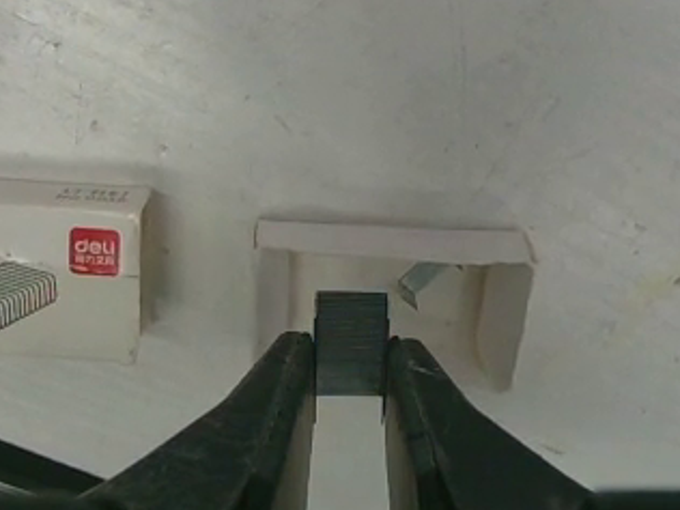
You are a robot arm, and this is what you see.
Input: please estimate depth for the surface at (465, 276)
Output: Approx. 16.9 centimeters
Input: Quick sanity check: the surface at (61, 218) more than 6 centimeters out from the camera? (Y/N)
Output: Y
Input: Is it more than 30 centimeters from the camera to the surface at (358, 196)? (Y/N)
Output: N
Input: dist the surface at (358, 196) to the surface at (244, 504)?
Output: Approx. 9.5 centimeters
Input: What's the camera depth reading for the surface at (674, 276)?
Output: Approx. 17.3 centimeters
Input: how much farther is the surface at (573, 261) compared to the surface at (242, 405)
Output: Approx. 6.4 centimeters
